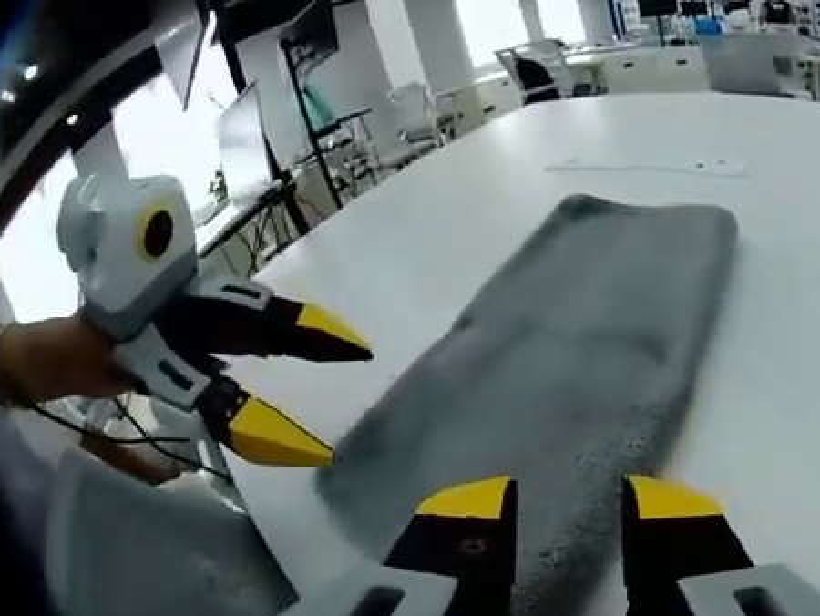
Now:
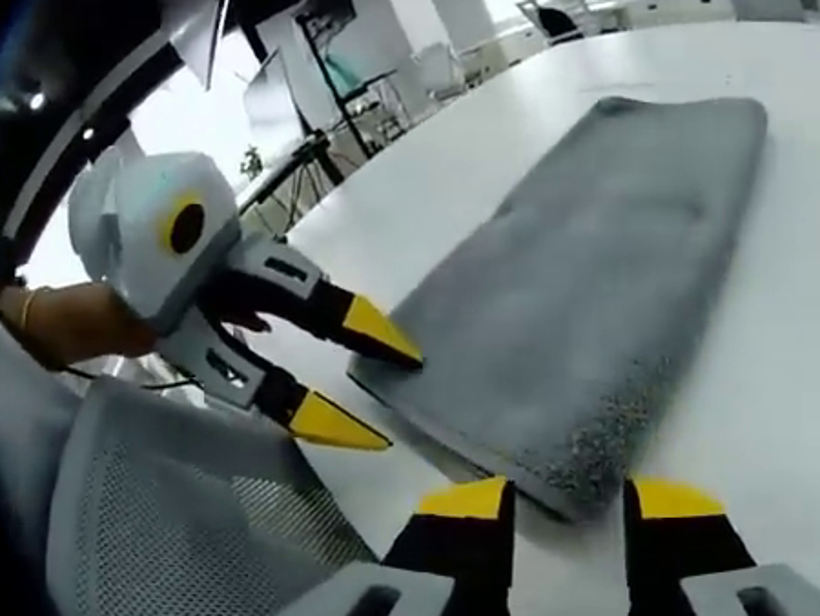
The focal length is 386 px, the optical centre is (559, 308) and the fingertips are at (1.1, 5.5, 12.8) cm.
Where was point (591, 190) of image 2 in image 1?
[553, 309]
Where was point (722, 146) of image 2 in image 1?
[688, 265]
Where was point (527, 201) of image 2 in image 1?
[488, 315]
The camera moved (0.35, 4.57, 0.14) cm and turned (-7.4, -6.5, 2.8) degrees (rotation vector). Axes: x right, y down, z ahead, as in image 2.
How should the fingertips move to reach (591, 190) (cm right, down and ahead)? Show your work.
In image 1: (553, 309)
Lens distortion: small
Without the rotation = (553, 309) rotated by (7.4, 6.5, -2.8) degrees = (596, 258)
Parallax in y = 258 - 190 = 68 px
Pixels from centre = 258 - 308 = -50 px
Depth = (focal length * move down - pixels from centre * move ahead) / parallax = (386 * 4.57 - (-50) * 0.14) / 68 = (1764.02 - (-7)) / 68 = 1771.02 / 68 = 26.0 cm
Right of the camera: about 2.2 cm
Down from the camera: about -8.3 cm
Offset = (right, down, depth) - fingertips = (2.2, -8.3, 26.0) - (1.1, 5.5, 12.8) = (1.1, -13.8, 13.2) cm
Between the fingers? no
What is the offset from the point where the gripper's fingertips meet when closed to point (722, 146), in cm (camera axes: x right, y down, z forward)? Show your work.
In image 1: (688, 265)
Lens distortion: too large to triangulate
Depth by eye: about 24.7 cm
Right of the camera: about 12.0 cm
Down from the camera: about -11.9 cm
Offset = (right, down, depth) - fingertips = (12.0, -11.9, 24.7) - (1.1, 5.5, 12.8) = (10.9, -17.4, 11.9) cm
Between the fingers? no
